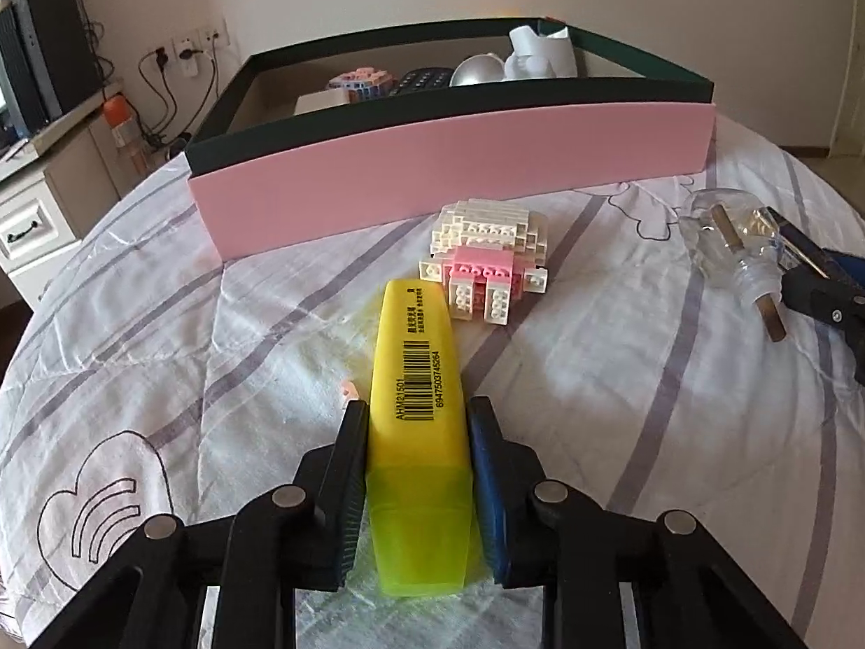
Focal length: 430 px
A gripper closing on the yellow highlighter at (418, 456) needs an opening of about 24 mm.
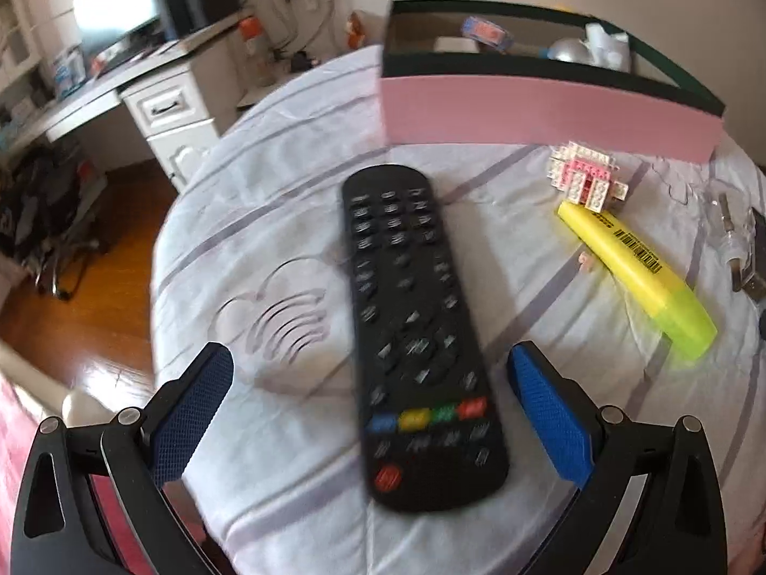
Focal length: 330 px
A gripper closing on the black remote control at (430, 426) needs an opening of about 40 mm.
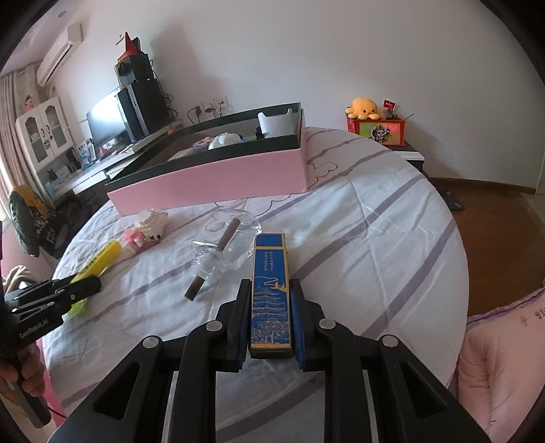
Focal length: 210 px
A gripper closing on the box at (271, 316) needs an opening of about 18 mm.
